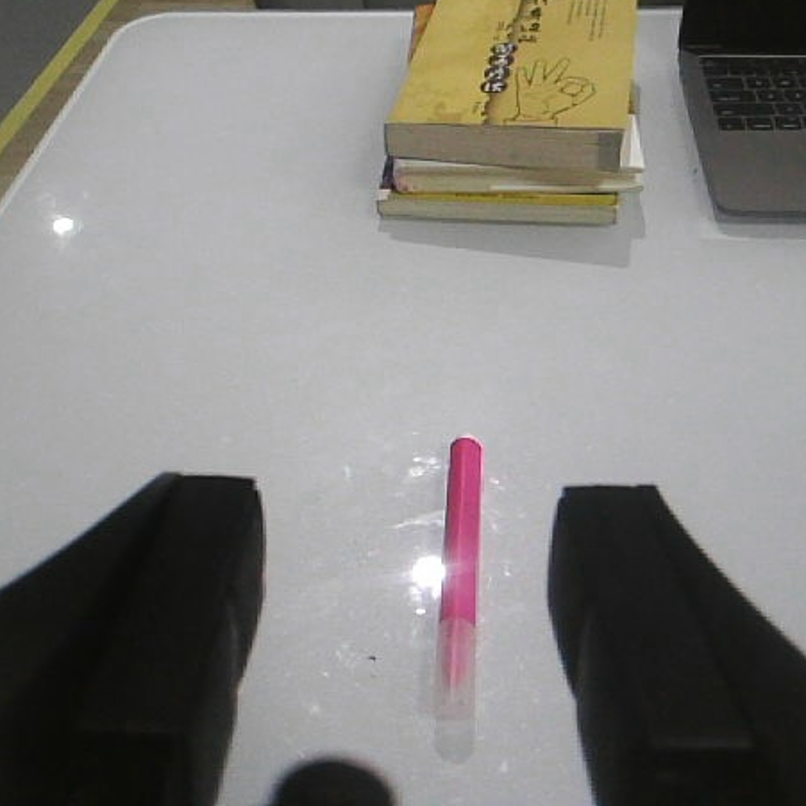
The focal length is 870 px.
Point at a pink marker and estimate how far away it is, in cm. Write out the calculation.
Pixel: (467, 456)
Edges: (454, 717), (464, 437)
Size in pixels = sqrt((464 - 454)^2 + (717 - 437)^2) = 280 px
True size: about 12.5 cm
Distance = focal length * true size / size in pixels = 870 * 12.5 / 280 = 38.8 cm
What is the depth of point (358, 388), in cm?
46.9
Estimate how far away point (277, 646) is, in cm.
36.9
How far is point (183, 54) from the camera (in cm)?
74.2
